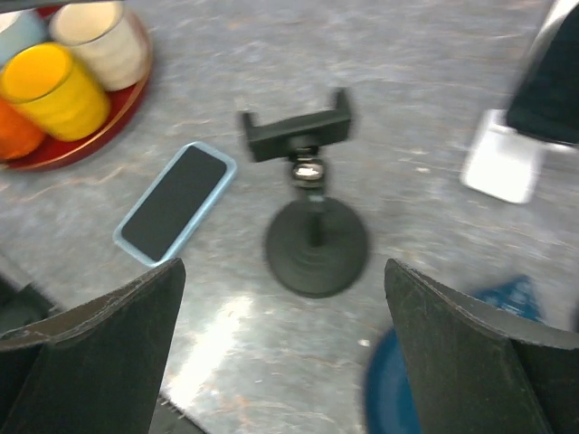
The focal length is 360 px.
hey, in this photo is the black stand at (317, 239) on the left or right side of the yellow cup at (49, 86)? right
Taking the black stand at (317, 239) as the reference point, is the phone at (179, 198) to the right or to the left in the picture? left
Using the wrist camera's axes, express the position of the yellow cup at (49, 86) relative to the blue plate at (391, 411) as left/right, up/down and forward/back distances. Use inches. left by 15.0, then up by 12.9, then forward by 5.2
